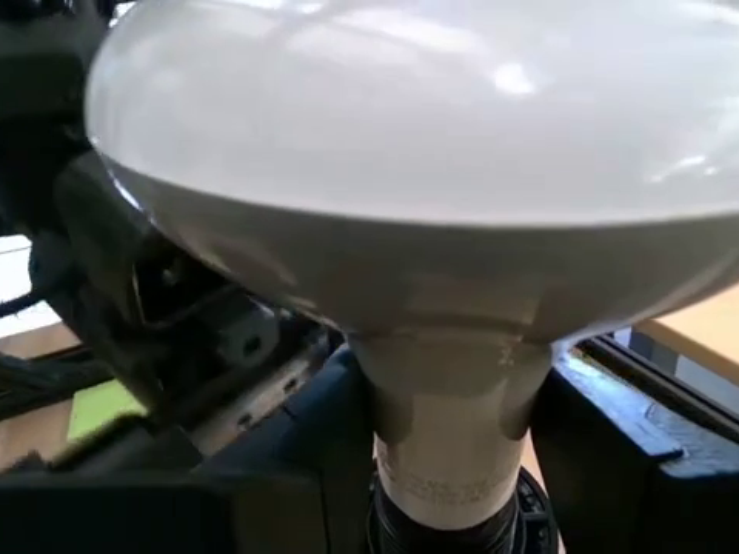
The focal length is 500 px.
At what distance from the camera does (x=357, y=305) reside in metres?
0.059

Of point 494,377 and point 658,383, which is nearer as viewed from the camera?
point 494,377

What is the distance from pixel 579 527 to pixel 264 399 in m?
0.113

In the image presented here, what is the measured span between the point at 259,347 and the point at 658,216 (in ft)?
0.459

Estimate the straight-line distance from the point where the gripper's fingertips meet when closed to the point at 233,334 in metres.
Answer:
0.082

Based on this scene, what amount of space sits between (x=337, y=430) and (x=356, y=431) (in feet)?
0.035

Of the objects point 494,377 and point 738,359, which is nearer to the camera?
point 494,377

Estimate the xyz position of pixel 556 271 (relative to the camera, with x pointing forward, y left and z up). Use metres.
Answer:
(0.051, -0.019, 0.001)

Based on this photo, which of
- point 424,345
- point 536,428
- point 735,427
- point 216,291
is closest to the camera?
point 424,345

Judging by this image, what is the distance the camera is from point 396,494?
0.097 meters

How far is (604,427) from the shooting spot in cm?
6.7

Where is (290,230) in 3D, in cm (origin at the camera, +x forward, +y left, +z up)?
(5.4, 0.8, 0.5)

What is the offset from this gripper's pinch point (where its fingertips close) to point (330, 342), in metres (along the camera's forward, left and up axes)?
(0.073, 0.032, -0.004)

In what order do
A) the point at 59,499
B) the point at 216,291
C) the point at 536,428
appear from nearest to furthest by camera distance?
the point at 59,499 → the point at 536,428 → the point at 216,291

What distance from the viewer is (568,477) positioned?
7.9 centimetres

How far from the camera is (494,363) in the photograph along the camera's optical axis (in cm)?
6.8

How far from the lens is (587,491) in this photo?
0.073m

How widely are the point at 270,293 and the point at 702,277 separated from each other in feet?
0.164

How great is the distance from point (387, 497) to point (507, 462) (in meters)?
0.027

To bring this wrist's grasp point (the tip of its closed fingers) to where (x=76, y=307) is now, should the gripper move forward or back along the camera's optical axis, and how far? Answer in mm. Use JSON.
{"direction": "forward", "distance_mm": 51}

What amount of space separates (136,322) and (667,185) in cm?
14.0

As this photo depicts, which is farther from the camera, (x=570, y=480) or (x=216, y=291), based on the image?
(x=216, y=291)

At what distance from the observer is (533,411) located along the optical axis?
9.3 centimetres

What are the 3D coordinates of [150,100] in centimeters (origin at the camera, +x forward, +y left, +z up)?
(6.3, 2.6, 2.1)

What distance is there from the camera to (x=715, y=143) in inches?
1.91

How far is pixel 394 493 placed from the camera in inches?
3.81

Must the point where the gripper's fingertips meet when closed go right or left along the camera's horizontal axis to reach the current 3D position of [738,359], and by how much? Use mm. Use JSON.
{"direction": "right", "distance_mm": 341}
